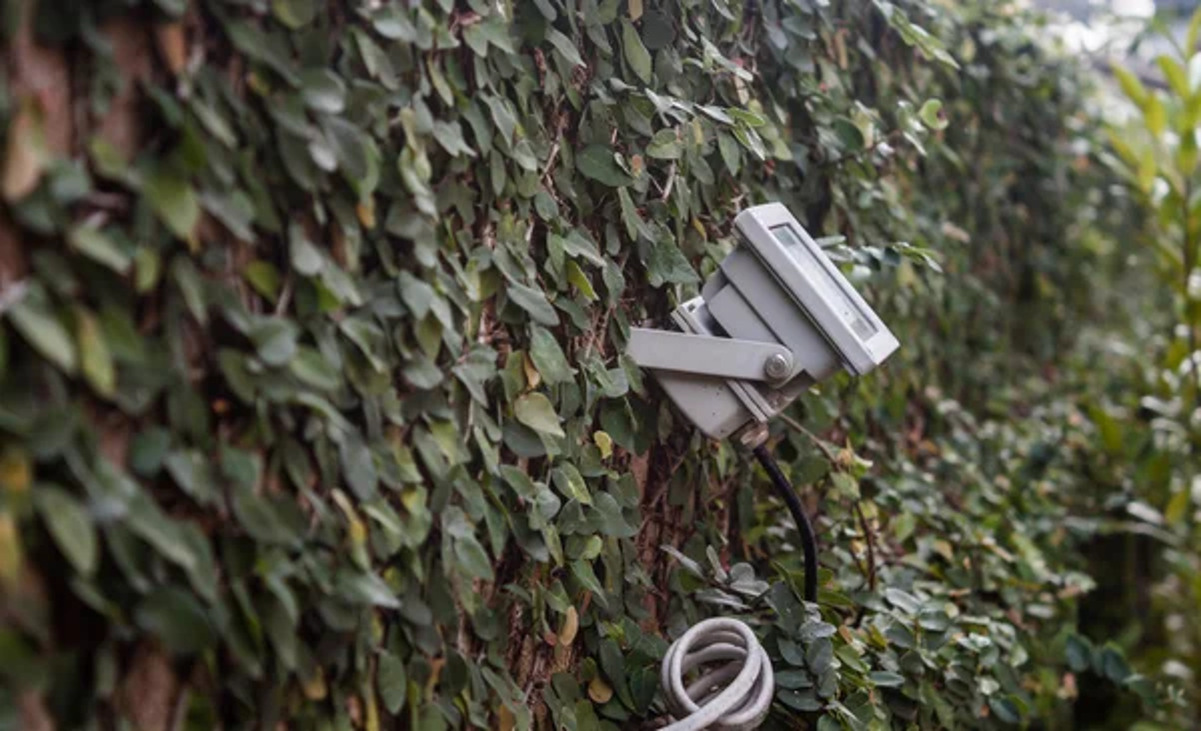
Which has the lower depth value, the green ivy leaf near (69, 527) or the metal mounting bracket?
Answer: the green ivy leaf
What's the z-distance of the black power cable near (797, 517) from the camera? Report lengths in metres. Roughly is fine.
Answer: ~1.4 meters
For this photo, is the led floodlight or the spot at pixel (97, 281) closer to the camera?
Answer: the spot at pixel (97, 281)
Is the spot at pixel (669, 387) more remote from the camera than the spot at pixel (343, 597)? (Y/N)
Answer: Y
Give the depth of the spot at pixel (369, 339) relative to the camera. Report lengths in metres. Roughly is fine.
Answer: ~1.1 meters
